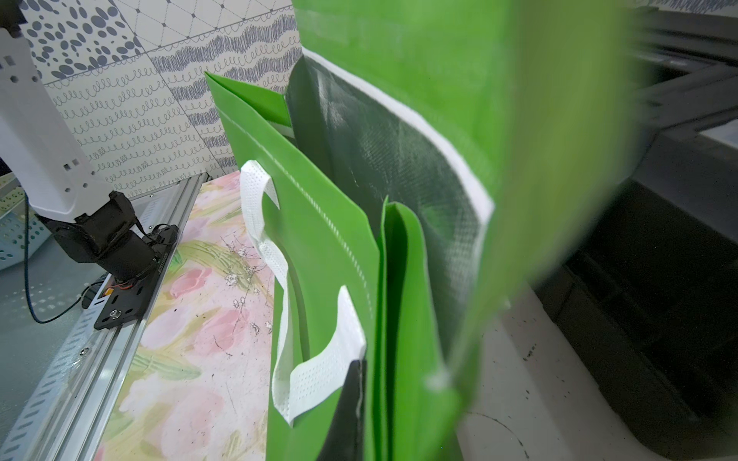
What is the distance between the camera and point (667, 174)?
12.9 centimetres

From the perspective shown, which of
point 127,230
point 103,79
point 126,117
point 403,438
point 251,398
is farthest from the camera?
point 126,117

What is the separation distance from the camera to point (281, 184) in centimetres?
13.4

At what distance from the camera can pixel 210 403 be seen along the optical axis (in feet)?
0.914

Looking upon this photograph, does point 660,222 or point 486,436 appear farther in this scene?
point 486,436

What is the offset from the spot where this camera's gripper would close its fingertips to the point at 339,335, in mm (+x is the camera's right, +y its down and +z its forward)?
(-11, -9, 9)

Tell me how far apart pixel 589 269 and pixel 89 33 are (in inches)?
32.41

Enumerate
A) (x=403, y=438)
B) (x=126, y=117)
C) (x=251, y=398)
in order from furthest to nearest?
(x=126, y=117) > (x=251, y=398) > (x=403, y=438)

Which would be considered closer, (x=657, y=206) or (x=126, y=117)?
(x=657, y=206)

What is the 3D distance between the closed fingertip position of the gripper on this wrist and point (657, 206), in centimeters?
16.2

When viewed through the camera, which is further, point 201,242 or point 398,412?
point 201,242

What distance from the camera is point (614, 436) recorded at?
0.631 ft

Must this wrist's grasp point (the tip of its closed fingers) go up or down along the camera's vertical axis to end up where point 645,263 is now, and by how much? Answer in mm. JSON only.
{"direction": "up", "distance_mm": 31}

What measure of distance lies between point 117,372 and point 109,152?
521mm

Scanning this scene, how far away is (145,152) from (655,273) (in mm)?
866

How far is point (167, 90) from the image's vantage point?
564mm

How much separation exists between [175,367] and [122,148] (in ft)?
1.831

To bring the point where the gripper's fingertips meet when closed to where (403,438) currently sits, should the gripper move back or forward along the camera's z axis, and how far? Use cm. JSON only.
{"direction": "back", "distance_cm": 3.3}

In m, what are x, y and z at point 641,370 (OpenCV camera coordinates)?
(0.164, 0.081, 0.153)

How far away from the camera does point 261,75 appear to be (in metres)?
0.590

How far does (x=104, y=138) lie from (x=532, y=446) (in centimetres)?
89.4

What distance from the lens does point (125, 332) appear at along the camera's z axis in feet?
1.228

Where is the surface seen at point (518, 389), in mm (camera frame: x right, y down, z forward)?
(133, 134, 225)

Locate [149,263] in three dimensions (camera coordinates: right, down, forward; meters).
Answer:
(-0.369, 0.061, 0.440)

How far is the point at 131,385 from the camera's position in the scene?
12.40 inches

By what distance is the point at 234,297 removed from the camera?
1.222 ft

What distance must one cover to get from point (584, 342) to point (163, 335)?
48.3cm
